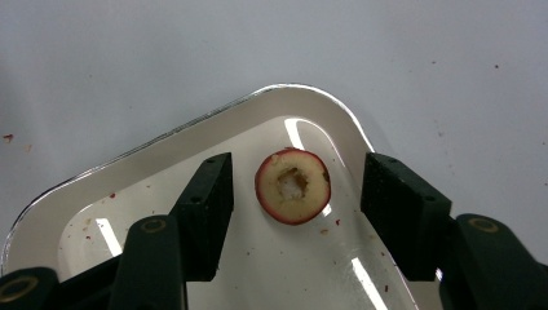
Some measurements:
**Question:** I'm about to grab the fruit slice. How wide is it?
1. 2.8 cm
2. 4.3 cm
**Answer:** 1

